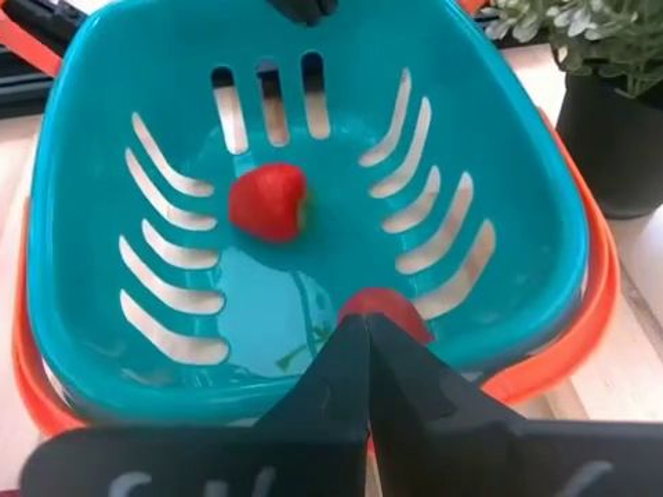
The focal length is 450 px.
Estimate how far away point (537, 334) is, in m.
0.116
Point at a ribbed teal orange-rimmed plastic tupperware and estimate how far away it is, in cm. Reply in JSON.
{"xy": [177, 305], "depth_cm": 21.5}
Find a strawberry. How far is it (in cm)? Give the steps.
Pixel: (268, 192)
Edge pixels: (268, 164), (268, 240)
Size in pixels = 240 − 164 = 76 px
Physical size ≈ 4.0 cm
Distance = focal length × physical size ÷ size in pixels = 450 × 4.0 ÷ 76 = 23.7 cm
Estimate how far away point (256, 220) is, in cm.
23.3
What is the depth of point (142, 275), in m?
0.198
